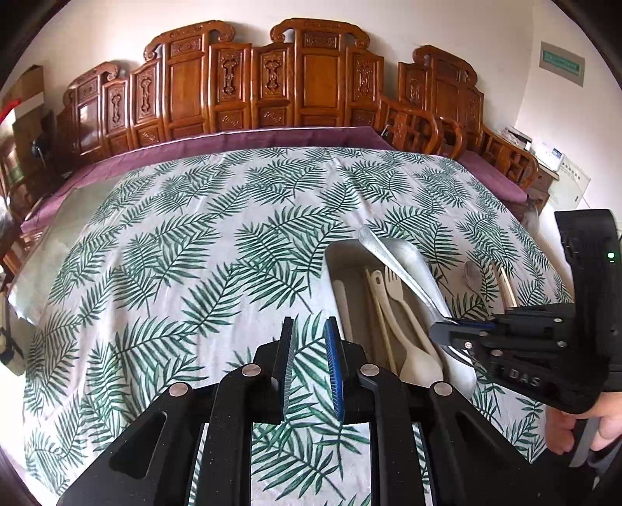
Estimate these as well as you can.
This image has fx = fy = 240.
Relative to the camera, the surface at (472, 251) sits at a depth of 14.6 in.
The depth at the surface at (342, 96) is 40.3 in.
Ranking the surface at (387, 269) and the surface at (295, 424) by depth, the farther comes out as the surface at (387, 269).
A string stretched from the surface at (295, 424) to the surface at (365, 176) would measure 19.4 in.
The distance from the camera to the surface at (144, 402) is 7.0 in.
